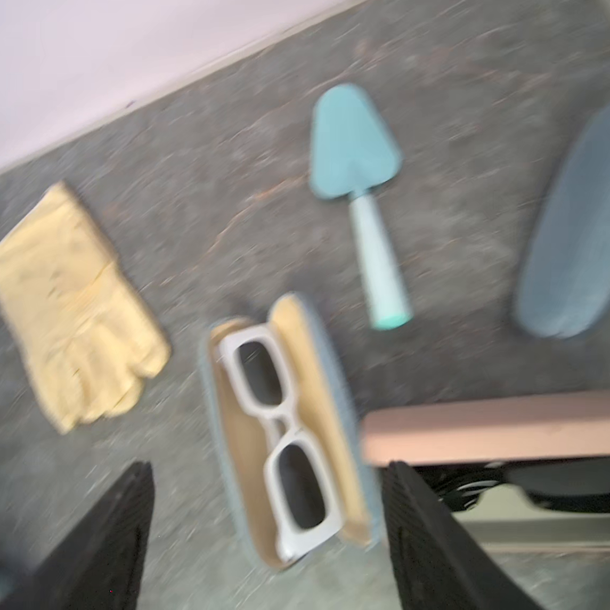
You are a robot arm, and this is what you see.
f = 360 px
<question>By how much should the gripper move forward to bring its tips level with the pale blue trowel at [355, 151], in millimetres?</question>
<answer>262 millimetres</answer>
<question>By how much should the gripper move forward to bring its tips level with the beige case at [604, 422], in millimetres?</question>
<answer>60 millimetres</answer>
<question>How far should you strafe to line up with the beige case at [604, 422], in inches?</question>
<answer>right: 6.2 inches</answer>
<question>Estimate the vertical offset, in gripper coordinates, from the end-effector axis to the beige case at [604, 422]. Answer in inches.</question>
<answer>down: 1.6 inches</answer>
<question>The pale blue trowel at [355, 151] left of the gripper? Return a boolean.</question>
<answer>false</answer>
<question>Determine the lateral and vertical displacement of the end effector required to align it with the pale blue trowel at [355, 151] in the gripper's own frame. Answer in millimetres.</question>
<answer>right: 77 millimetres; up: 44 millimetres</answer>
